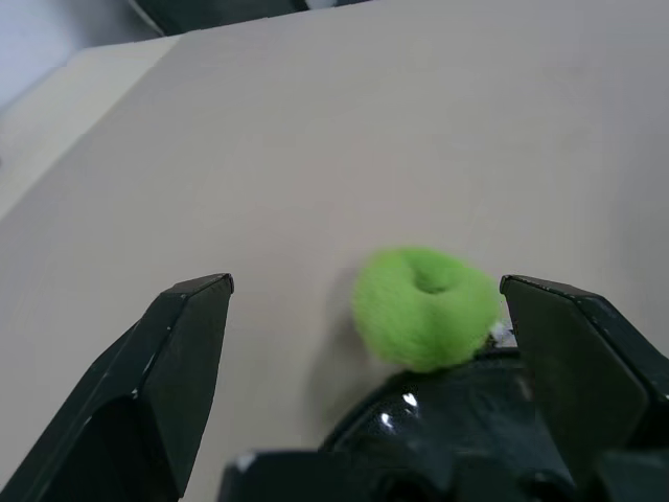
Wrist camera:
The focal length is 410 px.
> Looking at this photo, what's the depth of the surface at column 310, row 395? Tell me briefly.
Somewhere near 7.1in.
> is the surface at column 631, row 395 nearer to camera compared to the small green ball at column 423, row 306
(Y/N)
Y
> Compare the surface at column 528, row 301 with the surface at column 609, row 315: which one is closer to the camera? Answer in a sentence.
It looks like the surface at column 609, row 315 is nearer.
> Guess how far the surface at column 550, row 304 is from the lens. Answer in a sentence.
It's about 3.3in away.
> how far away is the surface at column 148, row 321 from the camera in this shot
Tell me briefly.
2.8in, roughly.
